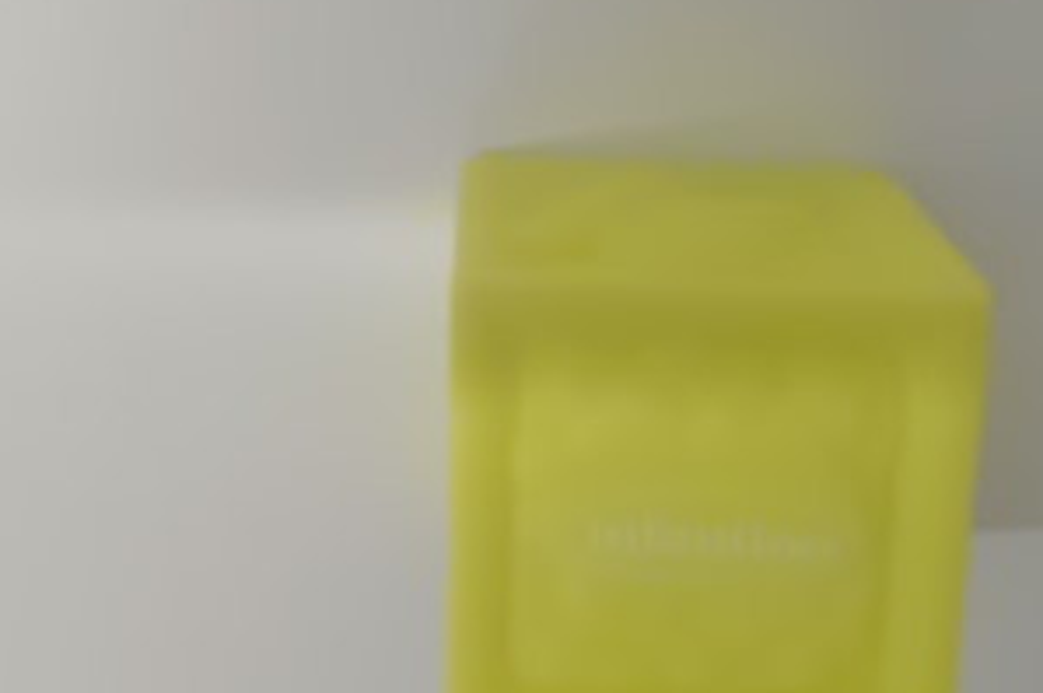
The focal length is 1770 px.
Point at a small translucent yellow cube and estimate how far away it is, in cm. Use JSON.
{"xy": [719, 365], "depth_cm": 17.8}
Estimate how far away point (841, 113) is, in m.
0.221
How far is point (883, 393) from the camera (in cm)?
17.9
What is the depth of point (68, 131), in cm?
22.3
